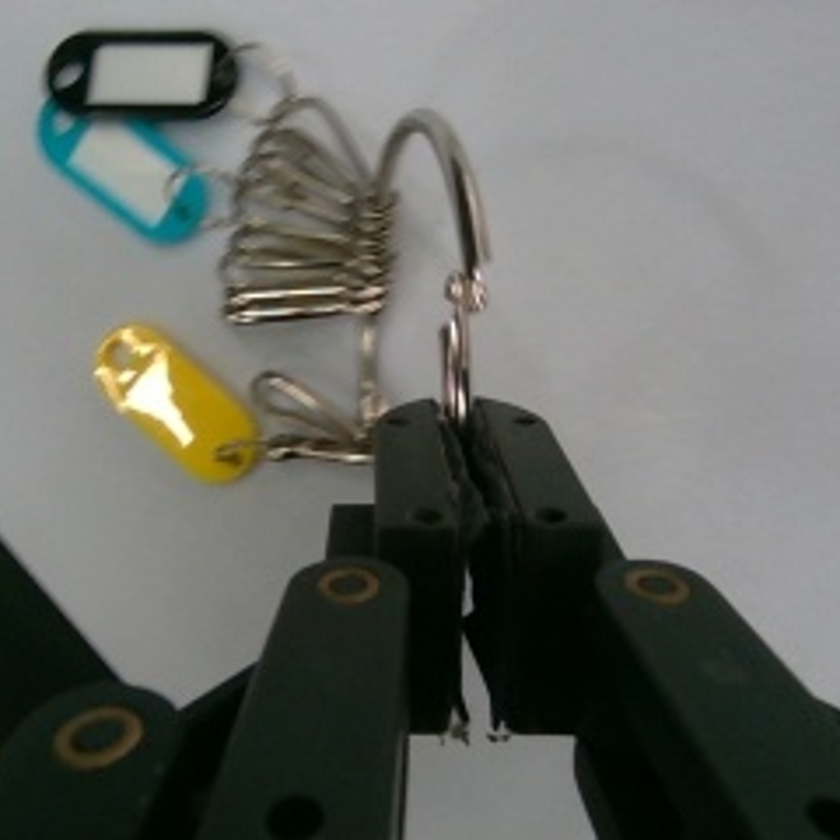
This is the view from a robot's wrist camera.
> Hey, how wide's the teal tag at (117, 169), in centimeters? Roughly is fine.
Probably around 2cm.
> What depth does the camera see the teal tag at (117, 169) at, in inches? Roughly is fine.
It's roughly 7in from the lens.
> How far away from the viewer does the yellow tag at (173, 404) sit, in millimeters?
Somewhere near 182mm.
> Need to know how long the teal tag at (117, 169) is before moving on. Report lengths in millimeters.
close to 47mm
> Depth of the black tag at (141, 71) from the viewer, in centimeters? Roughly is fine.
I'd estimate 18cm.
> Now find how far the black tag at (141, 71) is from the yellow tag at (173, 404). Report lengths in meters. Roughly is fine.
Around 0.08m, point to point.
